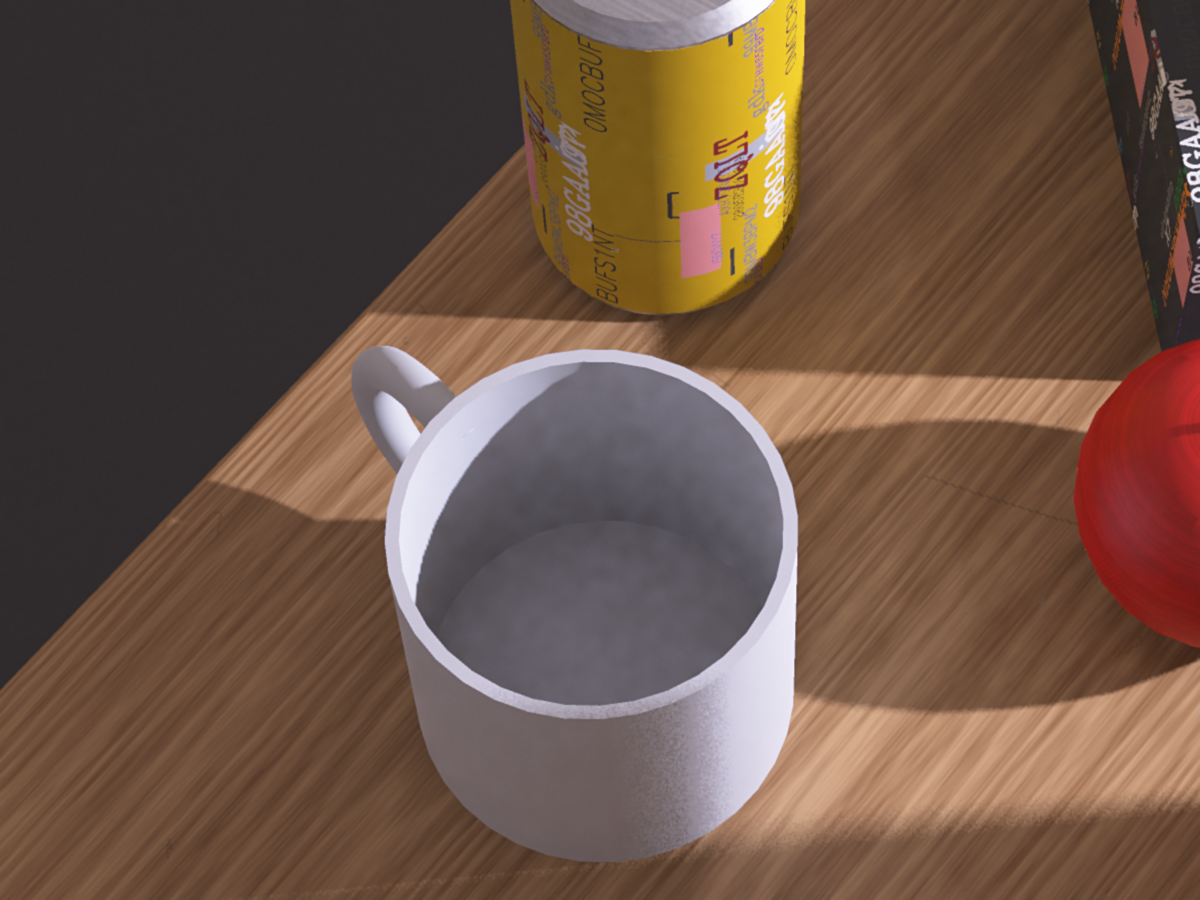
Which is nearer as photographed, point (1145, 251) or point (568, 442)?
point (568, 442)

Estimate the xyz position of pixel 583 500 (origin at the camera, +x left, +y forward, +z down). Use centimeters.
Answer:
(0.4, 82.2, 1.2)

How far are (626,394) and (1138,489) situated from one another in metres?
0.114

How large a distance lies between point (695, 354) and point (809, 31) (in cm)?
9.8

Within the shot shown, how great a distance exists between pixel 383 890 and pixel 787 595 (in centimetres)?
12.4

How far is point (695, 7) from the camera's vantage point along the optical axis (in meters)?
0.756

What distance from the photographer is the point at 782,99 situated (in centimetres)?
80.0

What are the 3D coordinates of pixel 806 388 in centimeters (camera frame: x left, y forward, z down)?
(-5.0, 85.1, -1.5)

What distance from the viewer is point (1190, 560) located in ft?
2.518

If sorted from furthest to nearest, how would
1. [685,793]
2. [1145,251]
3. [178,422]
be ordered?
[178,422] → [1145,251] → [685,793]

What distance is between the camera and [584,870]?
0.795 meters

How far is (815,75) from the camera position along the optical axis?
89.3 cm

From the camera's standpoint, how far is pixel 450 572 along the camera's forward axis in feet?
2.660

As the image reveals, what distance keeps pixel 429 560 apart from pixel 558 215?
0.097m

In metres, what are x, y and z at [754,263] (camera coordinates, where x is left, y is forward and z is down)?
(-0.037, 0.850, -0.045)

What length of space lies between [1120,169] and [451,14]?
0.893 m

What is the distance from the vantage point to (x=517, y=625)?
0.820m

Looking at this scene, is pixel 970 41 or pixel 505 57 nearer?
pixel 970 41

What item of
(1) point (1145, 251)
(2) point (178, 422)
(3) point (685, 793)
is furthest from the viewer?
(2) point (178, 422)

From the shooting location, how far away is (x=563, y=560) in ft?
2.713

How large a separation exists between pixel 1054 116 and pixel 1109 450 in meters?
0.133

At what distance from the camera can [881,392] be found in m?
0.849

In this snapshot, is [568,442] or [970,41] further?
[970,41]
